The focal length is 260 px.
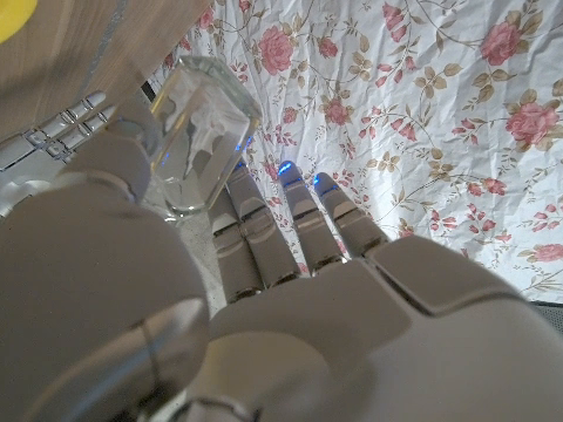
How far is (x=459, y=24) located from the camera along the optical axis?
0.383 m

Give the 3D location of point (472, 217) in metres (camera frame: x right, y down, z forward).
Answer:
(0.384, 0.012, 0.530)

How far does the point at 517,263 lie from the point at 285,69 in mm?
611

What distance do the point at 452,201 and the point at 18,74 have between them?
733 millimetres

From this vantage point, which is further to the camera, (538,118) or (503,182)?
(503,182)

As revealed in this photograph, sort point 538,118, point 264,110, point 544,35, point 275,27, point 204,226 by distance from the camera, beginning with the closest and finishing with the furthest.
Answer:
1. point 544,35
2. point 538,118
3. point 275,27
4. point 264,110
5. point 204,226

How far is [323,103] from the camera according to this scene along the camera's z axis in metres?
0.582

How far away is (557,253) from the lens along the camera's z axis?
1.623 feet

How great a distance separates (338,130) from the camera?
59.8 cm

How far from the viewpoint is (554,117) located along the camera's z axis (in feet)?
1.228

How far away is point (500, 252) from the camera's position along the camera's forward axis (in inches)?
21.25

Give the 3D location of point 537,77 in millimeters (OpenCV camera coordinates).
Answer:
(347, -165, 361)

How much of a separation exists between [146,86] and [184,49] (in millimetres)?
262

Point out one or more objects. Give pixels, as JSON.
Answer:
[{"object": "clear glass salt shaker", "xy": [198, 134]}]

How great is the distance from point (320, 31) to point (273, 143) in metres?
0.273

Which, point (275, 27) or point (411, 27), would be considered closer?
point (411, 27)

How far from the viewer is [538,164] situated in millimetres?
416

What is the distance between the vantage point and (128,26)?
1.370 ft
